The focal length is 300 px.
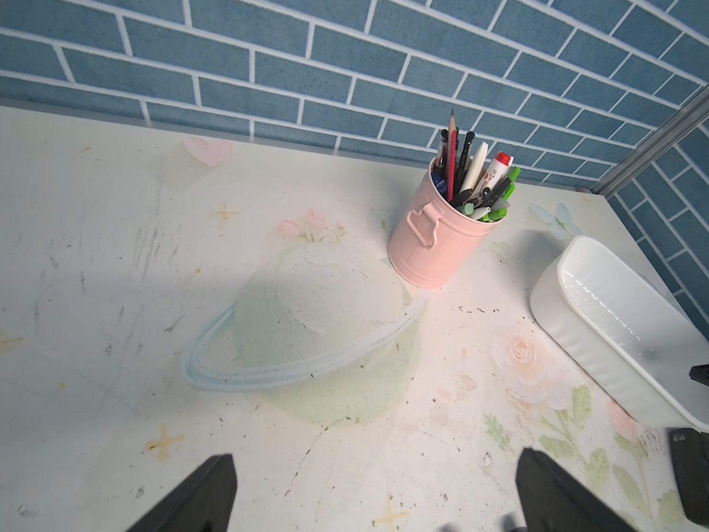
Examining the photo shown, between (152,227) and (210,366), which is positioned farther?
(152,227)

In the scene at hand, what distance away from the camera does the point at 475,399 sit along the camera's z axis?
0.313m

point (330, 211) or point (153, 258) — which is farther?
point (330, 211)

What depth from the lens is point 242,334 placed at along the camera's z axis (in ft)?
0.939

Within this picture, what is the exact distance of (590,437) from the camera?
329 mm

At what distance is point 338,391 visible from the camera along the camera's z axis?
28.0 centimetres

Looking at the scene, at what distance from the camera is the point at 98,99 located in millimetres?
389

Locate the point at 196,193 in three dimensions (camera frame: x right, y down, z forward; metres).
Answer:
(-0.175, -0.074, 0.357)

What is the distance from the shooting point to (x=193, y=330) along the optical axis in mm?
277

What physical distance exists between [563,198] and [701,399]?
0.389 m

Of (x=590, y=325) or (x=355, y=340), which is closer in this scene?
(x=355, y=340)

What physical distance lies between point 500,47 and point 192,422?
52.9 centimetres

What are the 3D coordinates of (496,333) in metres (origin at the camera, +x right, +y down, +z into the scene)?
(0.183, 0.081, 0.371)

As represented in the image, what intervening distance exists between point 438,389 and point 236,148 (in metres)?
0.366

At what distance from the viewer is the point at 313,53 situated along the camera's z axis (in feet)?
1.257

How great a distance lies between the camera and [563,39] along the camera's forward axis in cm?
41.1

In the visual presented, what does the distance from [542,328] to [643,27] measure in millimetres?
417
